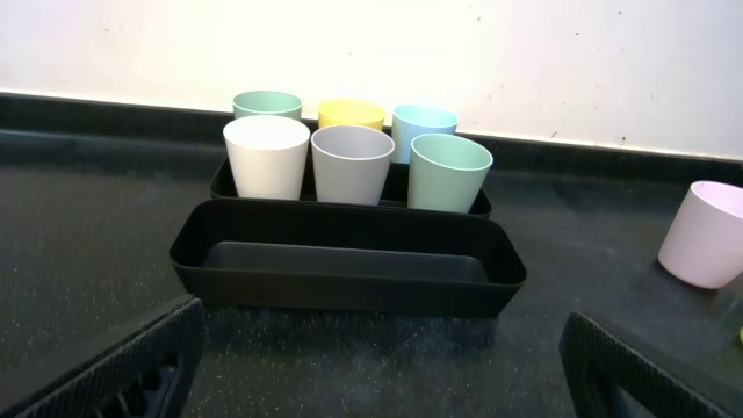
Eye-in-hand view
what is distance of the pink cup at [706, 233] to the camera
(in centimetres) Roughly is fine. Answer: 35 cm.
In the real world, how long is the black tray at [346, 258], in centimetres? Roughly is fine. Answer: 26 cm.
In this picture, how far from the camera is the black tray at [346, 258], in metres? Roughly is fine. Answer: 0.34 m.
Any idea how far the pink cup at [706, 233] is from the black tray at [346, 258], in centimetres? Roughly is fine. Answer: 34 cm.
